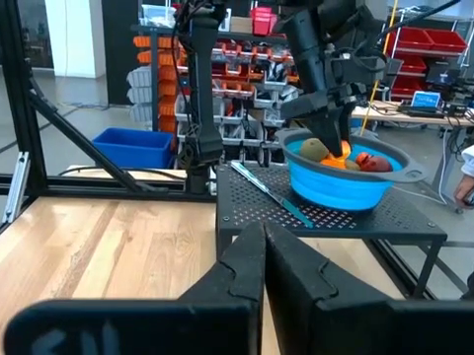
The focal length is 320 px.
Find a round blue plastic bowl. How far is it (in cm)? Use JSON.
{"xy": [345, 190], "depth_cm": 44.0}
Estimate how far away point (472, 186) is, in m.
1.042
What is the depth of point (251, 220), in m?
0.441
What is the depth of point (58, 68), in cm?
476.3
